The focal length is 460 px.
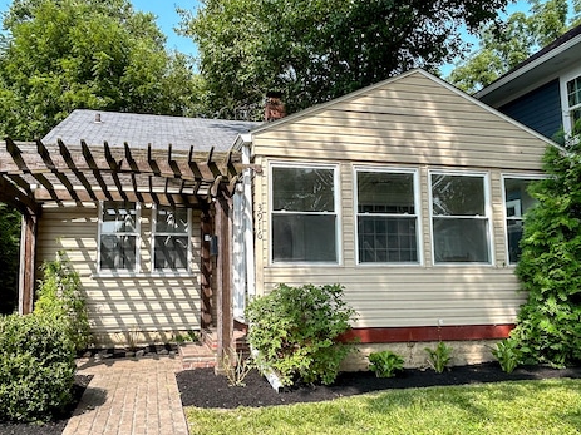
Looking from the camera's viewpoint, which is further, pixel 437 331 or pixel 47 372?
pixel 437 331

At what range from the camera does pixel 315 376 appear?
19.9ft

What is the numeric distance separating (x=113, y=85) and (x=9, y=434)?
58.5 ft

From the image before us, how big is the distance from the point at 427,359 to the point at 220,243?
3.63m

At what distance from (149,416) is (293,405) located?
1.57 metres

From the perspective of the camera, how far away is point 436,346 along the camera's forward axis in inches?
287

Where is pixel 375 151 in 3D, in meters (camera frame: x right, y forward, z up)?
(1.34, 7.48, 1.05)

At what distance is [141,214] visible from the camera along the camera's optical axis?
924 centimetres

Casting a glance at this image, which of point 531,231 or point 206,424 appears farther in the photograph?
point 531,231

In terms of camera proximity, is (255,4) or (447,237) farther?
(255,4)

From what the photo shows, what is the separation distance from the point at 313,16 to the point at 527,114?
6415mm

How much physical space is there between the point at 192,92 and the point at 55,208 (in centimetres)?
1582

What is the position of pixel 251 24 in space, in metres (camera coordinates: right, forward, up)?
(-1.36, 15.98, 6.63)

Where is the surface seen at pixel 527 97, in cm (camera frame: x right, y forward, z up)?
(562, 1145, 286)

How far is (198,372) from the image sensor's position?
21.8 feet

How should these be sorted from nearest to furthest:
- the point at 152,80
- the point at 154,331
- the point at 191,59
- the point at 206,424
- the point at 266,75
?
the point at 206,424 → the point at 154,331 → the point at 266,75 → the point at 152,80 → the point at 191,59

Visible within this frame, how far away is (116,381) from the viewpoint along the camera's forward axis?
6.37m

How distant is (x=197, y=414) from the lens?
192 inches

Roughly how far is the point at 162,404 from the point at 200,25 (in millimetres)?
16860

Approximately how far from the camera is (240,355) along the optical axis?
22.0ft

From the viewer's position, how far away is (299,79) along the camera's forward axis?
15.7m

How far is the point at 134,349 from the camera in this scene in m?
8.79

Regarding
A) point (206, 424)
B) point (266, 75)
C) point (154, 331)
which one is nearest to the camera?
point (206, 424)
